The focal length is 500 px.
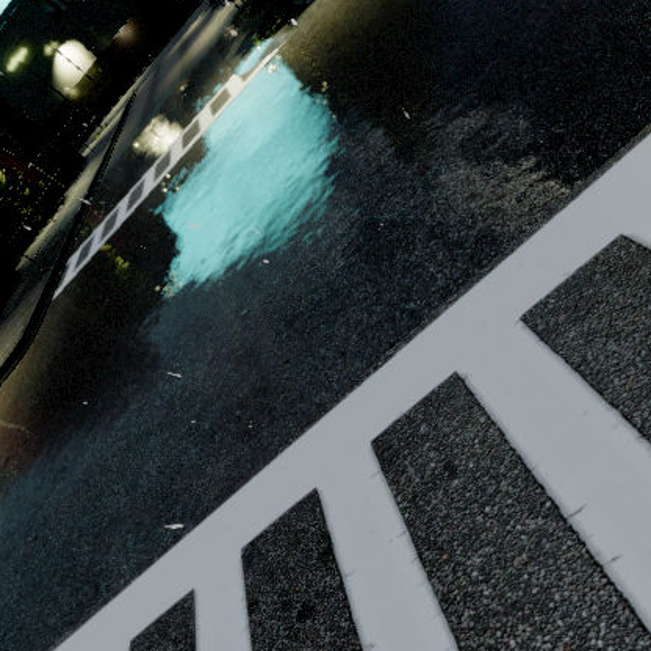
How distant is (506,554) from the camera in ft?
9.60

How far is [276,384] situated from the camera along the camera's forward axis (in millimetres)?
5086

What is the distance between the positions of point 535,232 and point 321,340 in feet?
7.02

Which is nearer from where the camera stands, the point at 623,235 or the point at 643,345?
the point at 643,345

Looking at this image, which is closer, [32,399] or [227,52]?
[32,399]

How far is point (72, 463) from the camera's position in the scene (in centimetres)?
749

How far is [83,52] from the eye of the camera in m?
57.1

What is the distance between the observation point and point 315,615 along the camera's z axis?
3.52 metres

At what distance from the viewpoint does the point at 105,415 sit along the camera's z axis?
7624 millimetres

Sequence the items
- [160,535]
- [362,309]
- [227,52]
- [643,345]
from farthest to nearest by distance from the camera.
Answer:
[227,52]
[160,535]
[362,309]
[643,345]

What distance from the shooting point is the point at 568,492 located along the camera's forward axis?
9.41 feet

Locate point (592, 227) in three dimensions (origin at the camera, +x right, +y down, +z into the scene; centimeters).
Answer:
(182, -70, 354)

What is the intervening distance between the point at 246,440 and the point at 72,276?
528 inches

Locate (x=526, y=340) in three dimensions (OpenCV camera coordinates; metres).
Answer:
(1.31, 0.07, 3.46)

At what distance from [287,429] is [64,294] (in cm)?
1298

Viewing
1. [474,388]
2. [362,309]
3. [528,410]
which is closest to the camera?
[528,410]

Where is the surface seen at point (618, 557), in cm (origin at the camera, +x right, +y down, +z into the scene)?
(134, 104, 260)

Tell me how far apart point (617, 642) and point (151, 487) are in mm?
4536

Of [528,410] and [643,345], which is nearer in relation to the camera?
[643,345]

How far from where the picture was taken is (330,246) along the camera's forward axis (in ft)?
18.8

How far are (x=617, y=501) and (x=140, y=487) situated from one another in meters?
4.82

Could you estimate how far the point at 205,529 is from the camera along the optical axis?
468 cm

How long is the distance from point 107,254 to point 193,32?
35904 millimetres
